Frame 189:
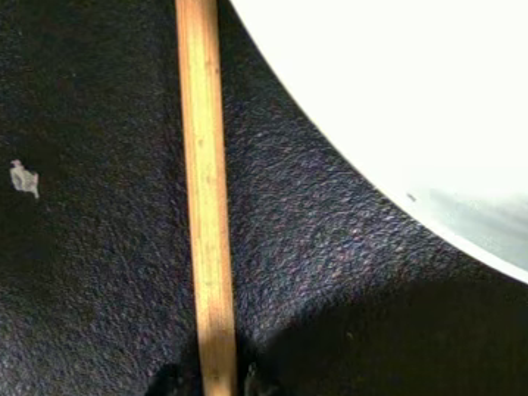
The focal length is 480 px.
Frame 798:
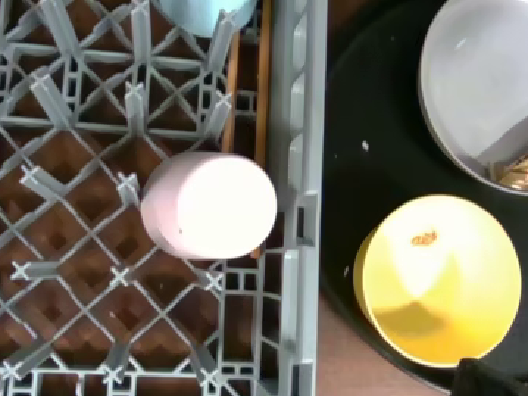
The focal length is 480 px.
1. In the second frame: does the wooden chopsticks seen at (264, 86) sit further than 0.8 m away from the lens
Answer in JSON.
{"estimate": false}
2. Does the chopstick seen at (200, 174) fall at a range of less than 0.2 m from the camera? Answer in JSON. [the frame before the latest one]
{"estimate": true}
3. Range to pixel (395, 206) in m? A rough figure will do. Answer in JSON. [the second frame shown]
{"estimate_m": 0.40}
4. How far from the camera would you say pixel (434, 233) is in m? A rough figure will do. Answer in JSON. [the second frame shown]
{"estimate_m": 0.37}
